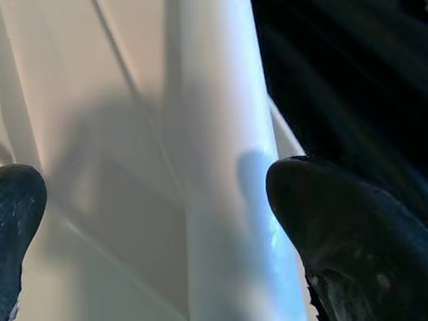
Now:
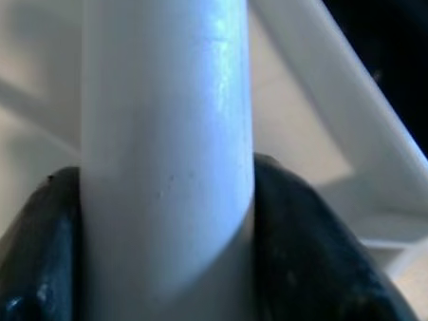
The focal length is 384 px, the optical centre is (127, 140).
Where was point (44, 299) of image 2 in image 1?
on the gripper
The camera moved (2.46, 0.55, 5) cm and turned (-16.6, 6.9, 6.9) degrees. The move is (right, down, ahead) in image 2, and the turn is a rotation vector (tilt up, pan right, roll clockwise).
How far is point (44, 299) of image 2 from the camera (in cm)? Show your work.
In image 1: it moves with the camera, so can't triangulate
Estimated depth ≈ 5.8 cm
